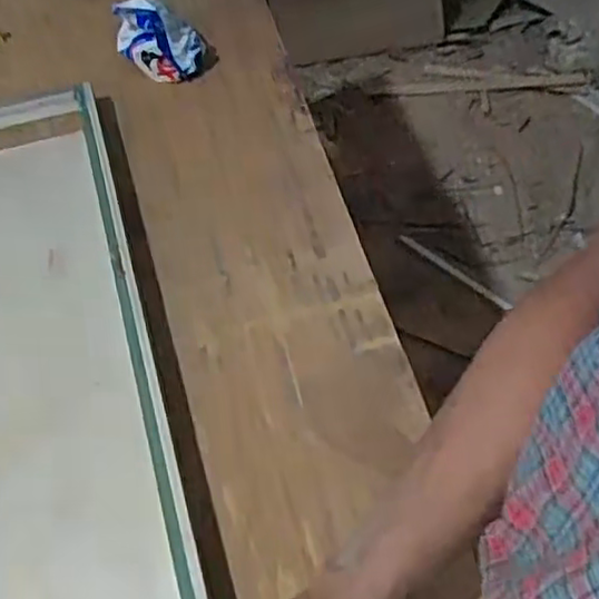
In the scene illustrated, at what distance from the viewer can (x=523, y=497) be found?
381mm

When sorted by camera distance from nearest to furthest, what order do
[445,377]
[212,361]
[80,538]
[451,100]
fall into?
[80,538] < [212,361] < [445,377] < [451,100]

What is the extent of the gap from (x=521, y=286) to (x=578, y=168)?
336 mm

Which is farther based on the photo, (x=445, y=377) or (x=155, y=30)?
(x=445, y=377)

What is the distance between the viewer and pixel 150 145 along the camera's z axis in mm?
811

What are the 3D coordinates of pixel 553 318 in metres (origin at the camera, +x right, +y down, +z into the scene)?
(0.146, 0.011, 0.432)

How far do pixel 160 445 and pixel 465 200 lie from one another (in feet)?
4.341

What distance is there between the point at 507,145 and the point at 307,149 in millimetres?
1125

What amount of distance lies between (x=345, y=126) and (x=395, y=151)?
146 millimetres

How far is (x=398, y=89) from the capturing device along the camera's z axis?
1.961 meters

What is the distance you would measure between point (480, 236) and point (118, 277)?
3.999ft

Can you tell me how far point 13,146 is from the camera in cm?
81.7

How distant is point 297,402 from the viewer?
0.659 metres

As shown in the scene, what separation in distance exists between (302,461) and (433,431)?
0.657 ft

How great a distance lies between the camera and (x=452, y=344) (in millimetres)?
1572

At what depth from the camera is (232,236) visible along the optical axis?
2.484 feet

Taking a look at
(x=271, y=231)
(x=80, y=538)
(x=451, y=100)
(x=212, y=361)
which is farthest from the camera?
(x=451, y=100)

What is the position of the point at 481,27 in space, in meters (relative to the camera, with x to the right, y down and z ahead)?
(0.512, -0.766, 2.048)

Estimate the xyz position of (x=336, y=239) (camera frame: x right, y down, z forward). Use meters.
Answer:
(0.038, -0.062, 0.756)

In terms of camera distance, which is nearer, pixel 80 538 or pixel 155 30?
pixel 80 538

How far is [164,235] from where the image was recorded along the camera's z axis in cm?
74.0

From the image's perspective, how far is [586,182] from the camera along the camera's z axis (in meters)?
1.678

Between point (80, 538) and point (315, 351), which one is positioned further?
point (315, 351)
